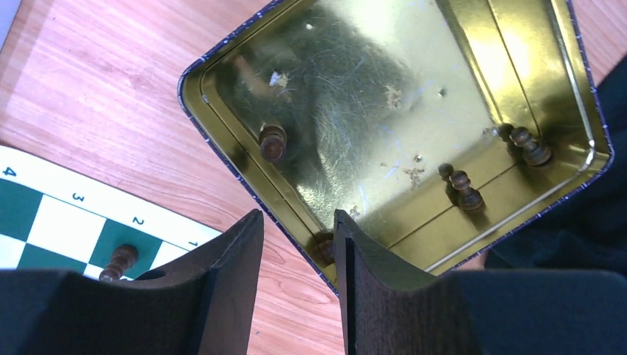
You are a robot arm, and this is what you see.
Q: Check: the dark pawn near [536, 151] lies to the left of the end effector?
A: no
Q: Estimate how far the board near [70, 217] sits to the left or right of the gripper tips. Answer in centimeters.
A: Close to 14.5 cm to the left.
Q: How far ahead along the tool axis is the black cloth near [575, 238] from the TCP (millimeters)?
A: Approximately 24 mm.
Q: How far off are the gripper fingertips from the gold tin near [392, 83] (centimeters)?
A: 10.7 cm.
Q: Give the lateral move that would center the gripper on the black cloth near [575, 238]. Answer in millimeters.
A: It's 185 mm to the right.
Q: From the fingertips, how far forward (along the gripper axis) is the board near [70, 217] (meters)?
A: Roughly 0.026 m.
